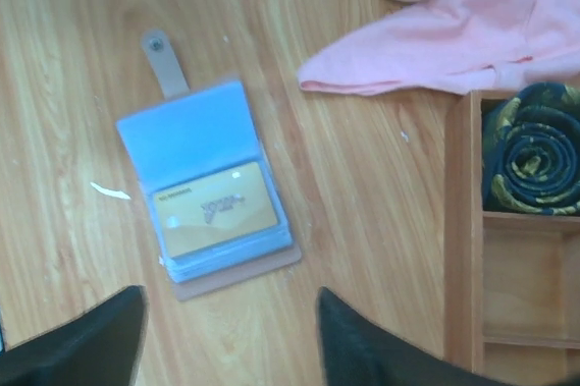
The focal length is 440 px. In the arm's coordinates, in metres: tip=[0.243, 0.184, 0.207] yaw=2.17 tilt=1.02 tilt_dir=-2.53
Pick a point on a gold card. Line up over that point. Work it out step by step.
Gold card: pixel (216, 209)
Going straight down, the gripper lands at: (241, 304)
Offset right in the picture ~ -0.018 m
Offset up in the picture ~ 0.071 m
Picture right, in the arm's axes = (cos(yaw), sin(yaw)) = (cos(2.17), sin(2.17)) = (-0.564, 0.826)
Picture up, in the arm's axes = (-sin(yaw), cos(yaw)) = (-0.826, -0.564)
Move = offset right * picture right + offset up * picture up = -0.018 * (-0.564, 0.826) + 0.071 * (-0.826, -0.564) = (-0.048, -0.055) m
New position = tip + move = (0.243, 0.184) + (-0.048, -0.055) = (0.195, 0.129) m
Length of the move = sqrt((-0.048)**2 + (-0.055)**2) = 0.073 m
Already lined up (within 0.02 m)? 0.073 >= 0.02, so no
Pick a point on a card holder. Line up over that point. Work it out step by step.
Card holder: pixel (189, 138)
Going straight down, the gripper lands at: (241, 304)
Offset right in the picture ~ -0.040 m
Offset up in the picture ~ 0.124 m
Picture right, in the arm's axes = (cos(yaw), sin(yaw)) = (cos(2.17), sin(2.17)) = (-0.564, 0.826)
Picture up, in the arm's axes = (-sin(yaw), cos(yaw)) = (-0.826, -0.564)
Move = offset right * picture right + offset up * picture up = -0.040 * (-0.564, 0.826) + 0.124 * (-0.826, -0.564) = (-0.080, -0.103) m
New position = tip + move = (0.243, 0.184) + (-0.080, -0.103) = (0.163, 0.081) m
Length of the move = sqrt((-0.080)**2 + (-0.103)**2) = 0.130 m
Already lined up (within 0.02 m)? 0.130 >= 0.02, so no
